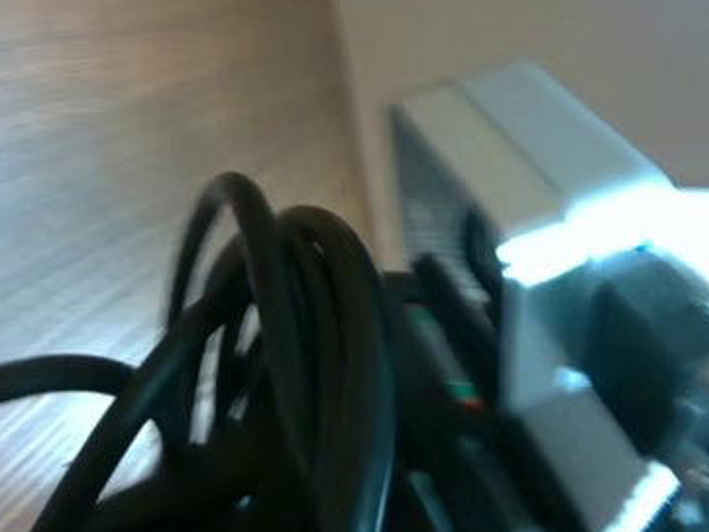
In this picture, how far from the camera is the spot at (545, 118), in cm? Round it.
roughly 9 cm
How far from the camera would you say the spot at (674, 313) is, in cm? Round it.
roughly 8 cm
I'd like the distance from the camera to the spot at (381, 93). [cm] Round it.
roughly 88 cm
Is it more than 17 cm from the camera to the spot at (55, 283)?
yes
